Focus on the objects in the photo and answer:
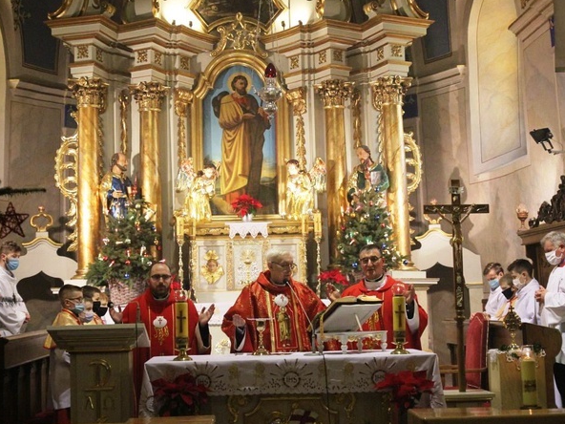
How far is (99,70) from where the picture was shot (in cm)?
1442

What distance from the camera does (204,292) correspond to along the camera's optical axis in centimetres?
1351

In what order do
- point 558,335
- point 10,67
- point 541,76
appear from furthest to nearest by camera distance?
point 10,67
point 541,76
point 558,335

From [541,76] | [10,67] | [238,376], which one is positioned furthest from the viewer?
[10,67]

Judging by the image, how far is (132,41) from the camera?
47.3 feet

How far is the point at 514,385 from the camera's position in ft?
18.7

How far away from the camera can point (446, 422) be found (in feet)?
12.0

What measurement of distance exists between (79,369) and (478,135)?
452 inches

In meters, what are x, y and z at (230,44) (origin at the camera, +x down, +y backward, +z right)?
(-3.04, -14.83, -0.94)

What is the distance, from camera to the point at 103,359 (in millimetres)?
5152

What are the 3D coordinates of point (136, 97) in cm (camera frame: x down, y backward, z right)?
(-200, -1435, -256)

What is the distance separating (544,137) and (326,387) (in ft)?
25.0

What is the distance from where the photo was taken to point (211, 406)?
17.7 ft

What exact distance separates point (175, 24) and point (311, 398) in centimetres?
1052

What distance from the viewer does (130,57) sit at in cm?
1498

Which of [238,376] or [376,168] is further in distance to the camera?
[376,168]

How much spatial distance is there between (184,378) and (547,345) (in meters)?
3.44

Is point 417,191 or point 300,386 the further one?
point 417,191

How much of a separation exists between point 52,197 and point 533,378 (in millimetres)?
12678

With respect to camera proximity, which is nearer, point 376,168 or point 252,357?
point 252,357

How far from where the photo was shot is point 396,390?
5195 millimetres

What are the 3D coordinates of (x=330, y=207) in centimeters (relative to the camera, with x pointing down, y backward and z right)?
(-8, -1438, 85)

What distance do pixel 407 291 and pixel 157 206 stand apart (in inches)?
327
